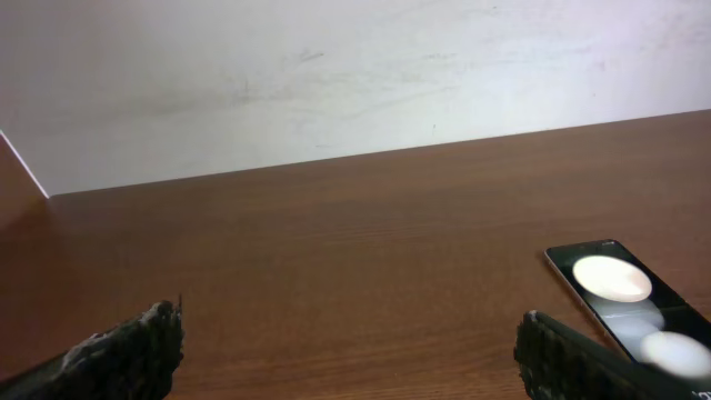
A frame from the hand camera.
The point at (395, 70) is 13.5 centimetres above the table.
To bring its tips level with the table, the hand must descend 17.5 centimetres.
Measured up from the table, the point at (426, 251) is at 0.0 centimetres.
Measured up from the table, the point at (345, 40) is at 18.9 centimetres.
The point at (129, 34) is 24.2 centimetres above the table.
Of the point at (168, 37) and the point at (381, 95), the point at (168, 37) is higher.
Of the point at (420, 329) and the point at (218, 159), the point at (218, 159) is higher.
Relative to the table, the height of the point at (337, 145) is 2.3 centimetres.
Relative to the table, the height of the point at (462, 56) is 14.1 centimetres.
